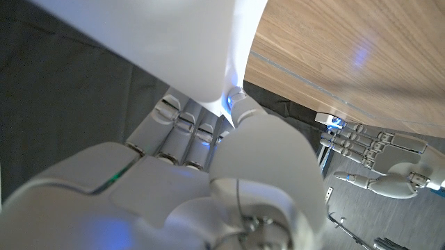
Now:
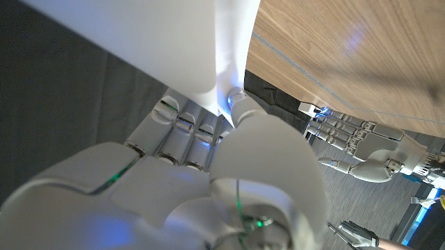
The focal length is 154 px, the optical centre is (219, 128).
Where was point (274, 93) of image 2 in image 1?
[288, 105]
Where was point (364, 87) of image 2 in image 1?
[385, 100]
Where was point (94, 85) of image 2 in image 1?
[119, 112]
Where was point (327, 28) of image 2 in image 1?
[337, 52]
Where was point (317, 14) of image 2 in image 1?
[325, 42]
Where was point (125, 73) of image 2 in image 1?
[145, 99]
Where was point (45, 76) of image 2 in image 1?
[79, 108]
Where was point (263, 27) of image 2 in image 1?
[272, 53]
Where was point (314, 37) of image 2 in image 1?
[324, 59]
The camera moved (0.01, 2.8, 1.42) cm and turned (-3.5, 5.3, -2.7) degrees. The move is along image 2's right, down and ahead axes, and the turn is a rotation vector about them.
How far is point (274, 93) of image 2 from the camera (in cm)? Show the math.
In image 1: (288, 105)
Lens distortion: small
Without the rotation = (288, 105) rotated by (3.5, -5.3, 2.7) degrees = (273, 99)
Shift in y = 99 − 93 = 6 px, too small to triangulate
Depth by eye ≈ 86.1 cm
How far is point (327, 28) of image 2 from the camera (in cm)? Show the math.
In image 1: (337, 52)
Lens distortion: small, but non-square pixels can throw off triangulation
Depth by eye ≈ 25.6 cm
